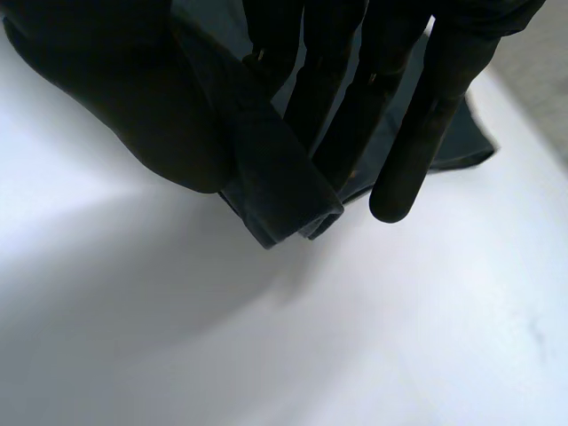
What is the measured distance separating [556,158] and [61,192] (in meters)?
0.685

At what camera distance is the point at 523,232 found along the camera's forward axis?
1.519 ft

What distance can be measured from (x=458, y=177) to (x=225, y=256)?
0.340 m

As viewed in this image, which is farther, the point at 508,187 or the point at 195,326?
the point at 508,187

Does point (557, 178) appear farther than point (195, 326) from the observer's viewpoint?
Yes

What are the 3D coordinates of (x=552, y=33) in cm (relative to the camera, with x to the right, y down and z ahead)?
(41.7, -27.2, 53.3)

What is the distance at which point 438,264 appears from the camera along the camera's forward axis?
367 mm

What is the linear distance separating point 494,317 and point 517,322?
0.036 m

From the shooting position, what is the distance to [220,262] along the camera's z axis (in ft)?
0.812

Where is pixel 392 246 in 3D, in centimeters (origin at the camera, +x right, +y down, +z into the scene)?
(10.9, 3.5, 33.9)

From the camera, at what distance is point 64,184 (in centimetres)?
22.3

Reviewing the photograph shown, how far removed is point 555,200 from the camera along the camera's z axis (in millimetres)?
518

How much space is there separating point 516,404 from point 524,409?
11 mm

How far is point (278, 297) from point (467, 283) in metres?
0.236

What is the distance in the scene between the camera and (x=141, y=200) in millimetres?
239

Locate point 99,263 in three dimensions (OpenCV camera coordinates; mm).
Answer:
(-113, 33, 216)

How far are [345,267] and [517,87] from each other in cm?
51.4

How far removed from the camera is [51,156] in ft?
0.740

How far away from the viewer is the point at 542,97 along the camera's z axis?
1.844ft

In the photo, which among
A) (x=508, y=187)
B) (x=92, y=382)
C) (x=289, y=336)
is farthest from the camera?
(x=508, y=187)

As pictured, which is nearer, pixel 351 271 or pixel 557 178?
pixel 351 271

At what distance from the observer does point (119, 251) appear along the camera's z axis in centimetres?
22.3

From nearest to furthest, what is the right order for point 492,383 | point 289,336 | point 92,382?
1. point 92,382
2. point 289,336
3. point 492,383
